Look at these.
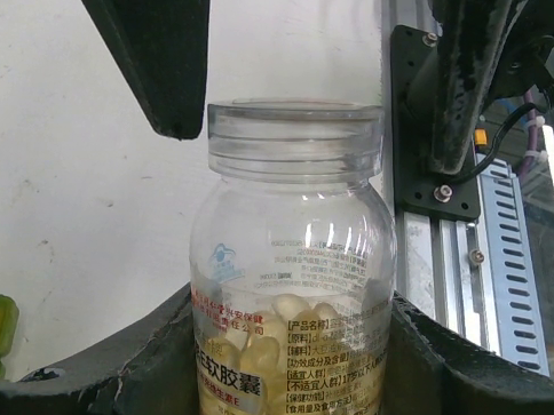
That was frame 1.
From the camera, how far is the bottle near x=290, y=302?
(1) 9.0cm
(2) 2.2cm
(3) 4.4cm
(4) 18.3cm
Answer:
1
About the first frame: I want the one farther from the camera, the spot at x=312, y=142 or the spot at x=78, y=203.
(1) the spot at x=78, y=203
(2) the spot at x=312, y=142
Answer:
1
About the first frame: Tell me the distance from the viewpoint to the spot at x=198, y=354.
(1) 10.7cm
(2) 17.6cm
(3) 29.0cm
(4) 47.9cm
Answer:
1
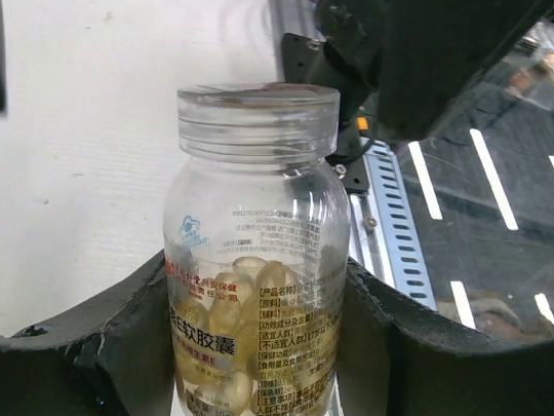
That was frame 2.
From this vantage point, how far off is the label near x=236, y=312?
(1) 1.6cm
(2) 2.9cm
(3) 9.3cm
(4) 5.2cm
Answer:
3
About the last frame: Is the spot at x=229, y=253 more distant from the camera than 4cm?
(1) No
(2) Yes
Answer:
2
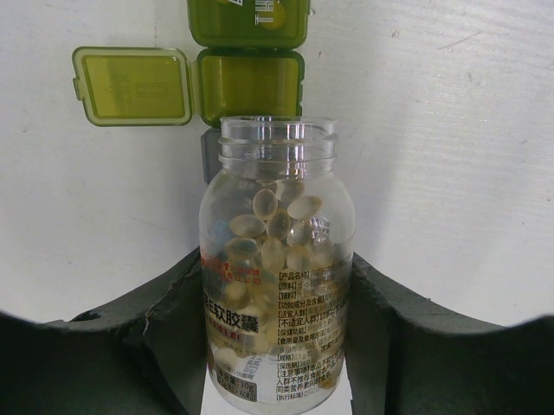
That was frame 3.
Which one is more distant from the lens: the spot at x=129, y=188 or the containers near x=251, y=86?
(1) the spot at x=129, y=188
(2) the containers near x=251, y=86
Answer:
1
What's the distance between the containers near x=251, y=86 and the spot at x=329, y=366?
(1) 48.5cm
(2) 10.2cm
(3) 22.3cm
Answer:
2
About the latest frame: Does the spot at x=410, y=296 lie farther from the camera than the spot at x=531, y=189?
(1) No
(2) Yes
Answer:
1
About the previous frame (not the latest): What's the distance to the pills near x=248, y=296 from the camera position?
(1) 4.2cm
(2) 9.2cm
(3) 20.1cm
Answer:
2
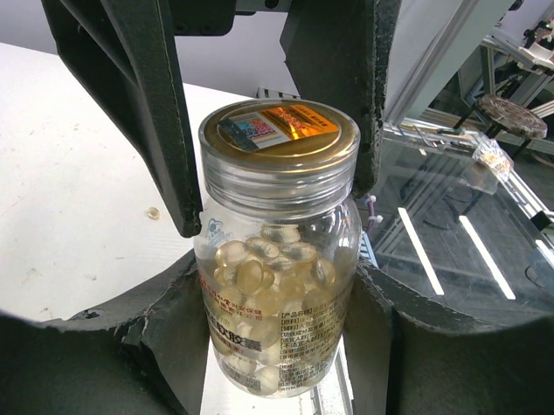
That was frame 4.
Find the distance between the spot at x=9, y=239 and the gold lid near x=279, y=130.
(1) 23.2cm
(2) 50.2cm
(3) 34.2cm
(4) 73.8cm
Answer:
3
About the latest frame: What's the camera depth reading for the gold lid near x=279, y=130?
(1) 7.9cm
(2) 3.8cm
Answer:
1
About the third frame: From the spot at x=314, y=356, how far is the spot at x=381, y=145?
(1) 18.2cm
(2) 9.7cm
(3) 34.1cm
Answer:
2
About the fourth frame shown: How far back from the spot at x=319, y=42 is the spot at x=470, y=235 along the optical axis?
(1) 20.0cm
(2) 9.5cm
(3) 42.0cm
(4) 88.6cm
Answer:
3
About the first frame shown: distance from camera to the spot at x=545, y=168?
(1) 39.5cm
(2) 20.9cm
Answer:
1
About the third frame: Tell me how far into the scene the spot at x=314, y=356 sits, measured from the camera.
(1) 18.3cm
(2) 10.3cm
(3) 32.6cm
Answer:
2
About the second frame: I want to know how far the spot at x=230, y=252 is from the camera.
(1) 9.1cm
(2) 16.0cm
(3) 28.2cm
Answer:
1
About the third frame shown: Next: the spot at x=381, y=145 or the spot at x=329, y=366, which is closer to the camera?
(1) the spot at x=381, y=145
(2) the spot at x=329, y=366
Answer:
2
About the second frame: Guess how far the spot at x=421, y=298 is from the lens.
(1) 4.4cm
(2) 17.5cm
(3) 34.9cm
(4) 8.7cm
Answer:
3
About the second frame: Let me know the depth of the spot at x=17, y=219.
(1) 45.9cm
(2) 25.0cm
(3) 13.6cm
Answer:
2
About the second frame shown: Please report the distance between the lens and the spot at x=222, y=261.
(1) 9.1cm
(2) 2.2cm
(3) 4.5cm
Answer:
1
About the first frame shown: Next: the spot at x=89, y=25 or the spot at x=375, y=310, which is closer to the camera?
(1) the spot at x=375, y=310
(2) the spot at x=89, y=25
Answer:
1
